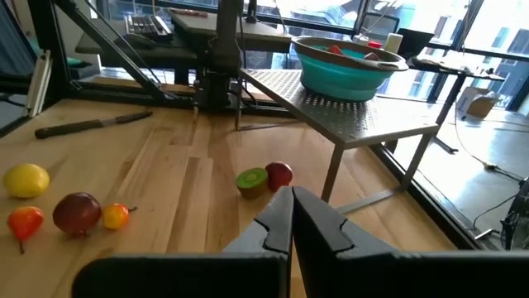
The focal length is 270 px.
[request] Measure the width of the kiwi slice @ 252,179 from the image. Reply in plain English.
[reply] The width across the kiwi slice @ 252,179 works out to 4.7 centimetres.
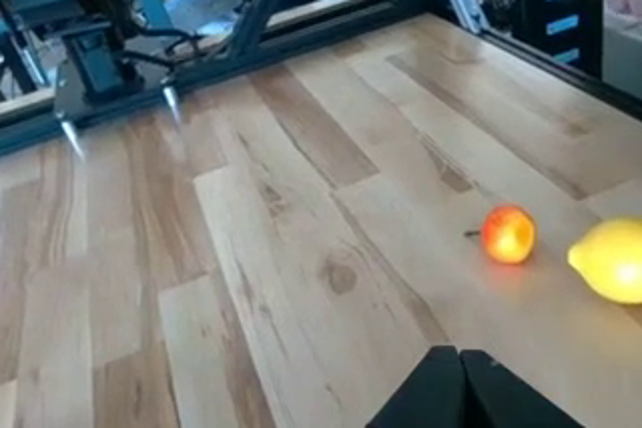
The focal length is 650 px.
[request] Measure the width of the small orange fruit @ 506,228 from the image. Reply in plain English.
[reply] The width across the small orange fruit @ 506,228 works out to 3.1 centimetres.
